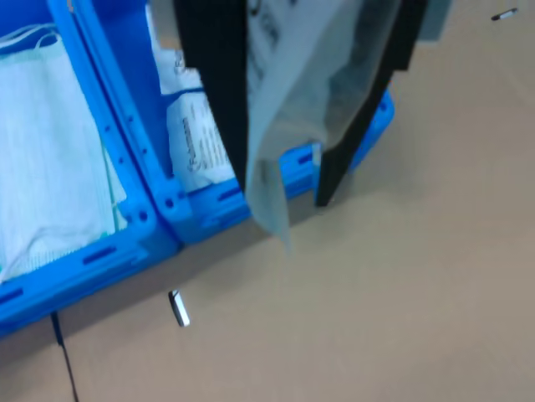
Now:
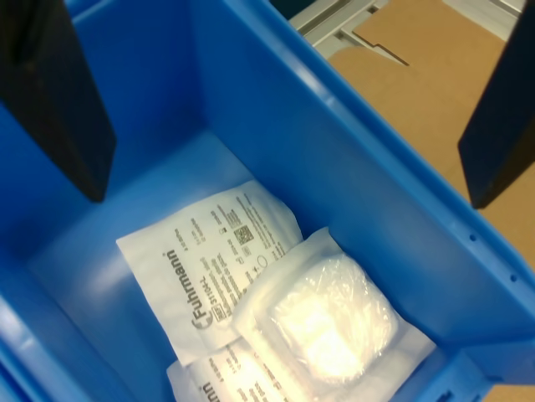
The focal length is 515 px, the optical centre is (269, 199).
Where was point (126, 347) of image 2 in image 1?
[135, 87]
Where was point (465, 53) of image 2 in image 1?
out of view
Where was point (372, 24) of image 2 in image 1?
out of view
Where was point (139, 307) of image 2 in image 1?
[150, 67]
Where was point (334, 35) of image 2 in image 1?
out of view
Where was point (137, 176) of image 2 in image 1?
out of view
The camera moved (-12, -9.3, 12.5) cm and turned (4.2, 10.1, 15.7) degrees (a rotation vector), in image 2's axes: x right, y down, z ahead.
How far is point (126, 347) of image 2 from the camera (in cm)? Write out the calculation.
Match in image 1: (135, 87)
Lens distortion: small
Without the rotation = (135, 87) rotated by (-4.2, -10.1, -15.7) degrees = (13, 175)
Shift in y = 175 - 347 = -172 px
Pixels from centre = 175 - 199 = -24 px
Depth = (focal length * move down - pixels from centre * move ahead) / shift = (515 * (-9.3) - (-24) * 12.5) / (-172) = (-4789.5 - (-300)) / (-172) = -4489.5 / (-172) = 26.1 cm
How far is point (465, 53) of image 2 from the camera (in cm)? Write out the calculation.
Match in image 1: out of view, so can't triangulate
Depth ~ 40.4 cm
